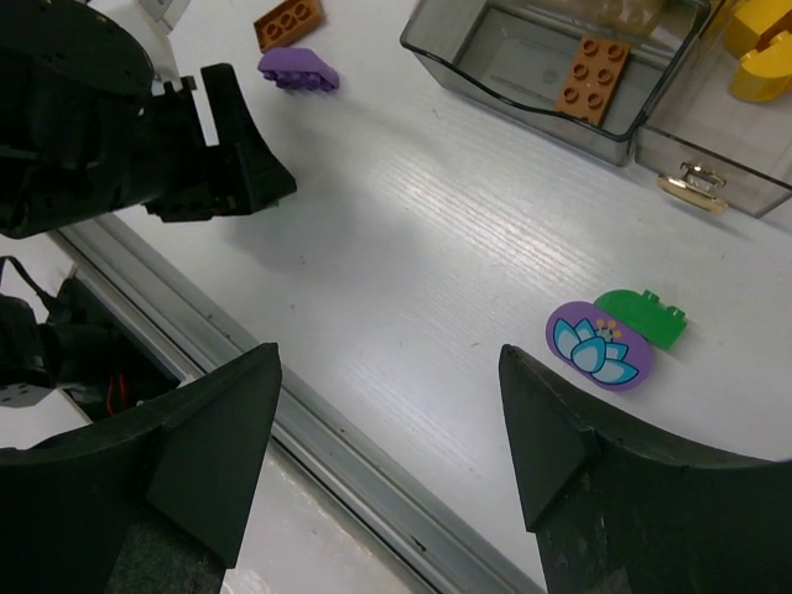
> Would pushing the orange-brown plastic brick at pixel column 598, row 67 toward the small curved purple plastic brick at pixel column 295, row 68 send it rightward in this image?
A) yes
B) no
B) no
> Name the side of the orange-brown plastic brick at pixel column 598, row 67 where the small curved purple plastic brick at pixel column 295, row 68 isn't, right or left.
A) right
B) left
A) right
> Which direction in the camera image, left or right, would you advise sending the gripper so it ends up farther from the small green curved brick at pixel column 661, row 324?
A) right
B) left
B) left
> Would packing the small green curved brick at pixel column 661, row 324 away shrink the tally of items right of the gripper in the camera's view?
A) yes
B) no
A) yes
